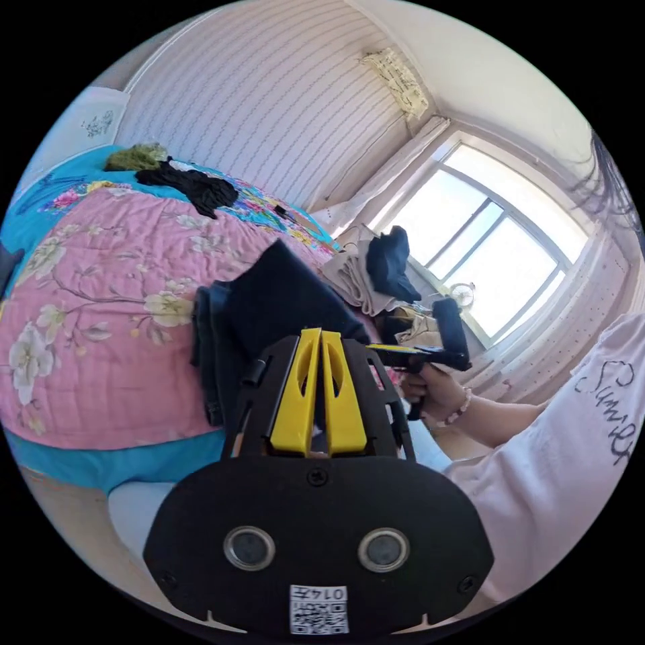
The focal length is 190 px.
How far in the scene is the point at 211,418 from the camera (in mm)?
253

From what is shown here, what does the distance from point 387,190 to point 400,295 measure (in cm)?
218.6

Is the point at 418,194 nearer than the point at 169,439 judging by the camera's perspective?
No

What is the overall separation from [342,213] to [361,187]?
1.799 ft

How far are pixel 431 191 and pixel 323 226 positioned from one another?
1.56 m

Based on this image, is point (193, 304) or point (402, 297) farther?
point (402, 297)

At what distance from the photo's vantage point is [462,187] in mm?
1598

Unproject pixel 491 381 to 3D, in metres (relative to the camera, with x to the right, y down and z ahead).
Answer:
(1.527, 0.474, 1.290)

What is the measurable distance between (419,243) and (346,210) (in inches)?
41.14

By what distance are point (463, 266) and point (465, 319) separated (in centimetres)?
61.9

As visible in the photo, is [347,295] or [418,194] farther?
[418,194]

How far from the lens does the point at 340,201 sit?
90.77 inches

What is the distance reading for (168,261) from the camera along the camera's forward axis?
363 mm

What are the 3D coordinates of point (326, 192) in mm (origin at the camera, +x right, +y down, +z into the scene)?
(27, -1795, 2107)

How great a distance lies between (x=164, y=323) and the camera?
0.28m

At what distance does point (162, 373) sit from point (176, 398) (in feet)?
0.15

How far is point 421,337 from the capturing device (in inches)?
33.78

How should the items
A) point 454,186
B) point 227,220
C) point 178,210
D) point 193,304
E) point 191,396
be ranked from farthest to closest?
1. point 454,186
2. point 227,220
3. point 178,210
4. point 193,304
5. point 191,396

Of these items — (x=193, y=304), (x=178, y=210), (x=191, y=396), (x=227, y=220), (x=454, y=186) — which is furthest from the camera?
(x=454, y=186)

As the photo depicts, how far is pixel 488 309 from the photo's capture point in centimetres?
157.2

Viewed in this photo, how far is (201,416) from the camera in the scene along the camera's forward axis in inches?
9.69

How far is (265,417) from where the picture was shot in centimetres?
6.7

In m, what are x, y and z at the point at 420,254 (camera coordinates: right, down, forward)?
(1.195, -0.933, 2.071)
